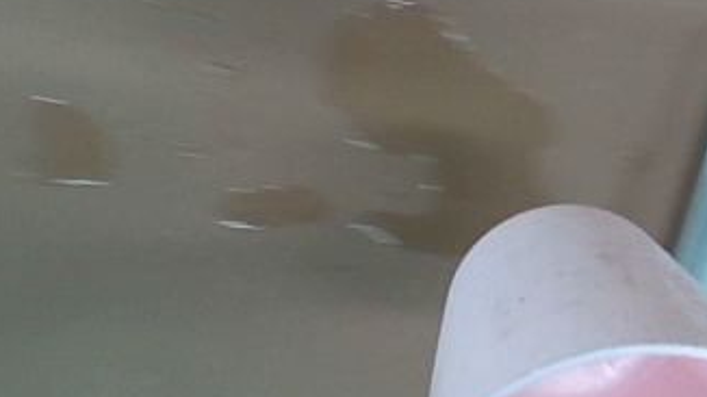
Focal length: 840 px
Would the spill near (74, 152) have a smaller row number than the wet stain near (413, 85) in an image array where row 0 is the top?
no

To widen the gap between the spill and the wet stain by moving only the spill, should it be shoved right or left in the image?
left

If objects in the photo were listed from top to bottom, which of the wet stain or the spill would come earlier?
the wet stain

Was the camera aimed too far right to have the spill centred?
yes

